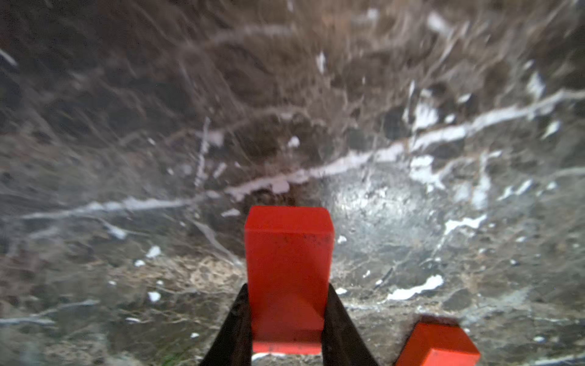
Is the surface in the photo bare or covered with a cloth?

The surface is bare, with no cloth over it.

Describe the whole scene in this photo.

A dark, marbled stone-like surface with pale veins and patches fills the view. A red block is between the dark fingers of a gripper near the bottom, and another red block is partly visible at the lower right. Light reflects off the surface near the middle.

Say which is nearer to the lens: pixel (218, 94) or pixel (428, 346).

Pixel (218, 94)

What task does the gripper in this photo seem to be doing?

Picking up or placing blocks

dist pixel (218, 94) to pixel (455, 49)?

9.3 centimetres

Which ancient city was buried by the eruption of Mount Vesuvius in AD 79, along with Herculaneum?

Pompeii

